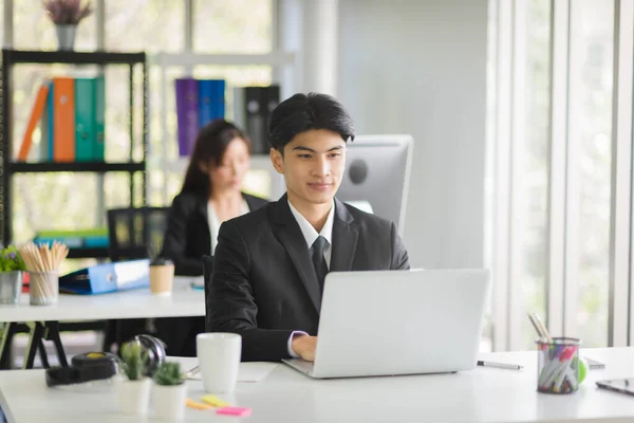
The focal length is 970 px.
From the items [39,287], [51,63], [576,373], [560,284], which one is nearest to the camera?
[576,373]

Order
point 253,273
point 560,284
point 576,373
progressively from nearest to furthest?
point 576,373 → point 253,273 → point 560,284

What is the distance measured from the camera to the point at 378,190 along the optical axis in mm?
2830

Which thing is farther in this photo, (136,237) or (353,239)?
(136,237)

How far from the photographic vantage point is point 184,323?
3.48 meters

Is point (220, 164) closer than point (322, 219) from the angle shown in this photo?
No

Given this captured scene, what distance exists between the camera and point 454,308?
1879 millimetres

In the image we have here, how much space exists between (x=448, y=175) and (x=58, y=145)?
1.92m

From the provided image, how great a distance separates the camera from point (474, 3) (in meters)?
4.68

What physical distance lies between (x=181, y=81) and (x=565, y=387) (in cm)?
337

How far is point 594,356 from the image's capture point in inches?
86.0

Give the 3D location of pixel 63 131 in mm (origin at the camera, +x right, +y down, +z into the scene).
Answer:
(-1226, -386, 4688)

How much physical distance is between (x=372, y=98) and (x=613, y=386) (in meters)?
3.59

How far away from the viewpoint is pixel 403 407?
1678mm

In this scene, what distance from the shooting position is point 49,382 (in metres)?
1.84

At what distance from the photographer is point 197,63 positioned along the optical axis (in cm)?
505

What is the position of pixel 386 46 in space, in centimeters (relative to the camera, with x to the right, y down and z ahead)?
(37, -88, 515)

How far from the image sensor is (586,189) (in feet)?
12.5

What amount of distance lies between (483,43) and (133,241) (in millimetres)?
1901

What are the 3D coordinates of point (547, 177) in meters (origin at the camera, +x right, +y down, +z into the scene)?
(0.96, -0.14, 4.04)

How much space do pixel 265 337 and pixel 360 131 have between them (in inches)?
133

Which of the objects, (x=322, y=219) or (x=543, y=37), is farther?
(x=543, y=37)

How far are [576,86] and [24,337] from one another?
11.2 ft
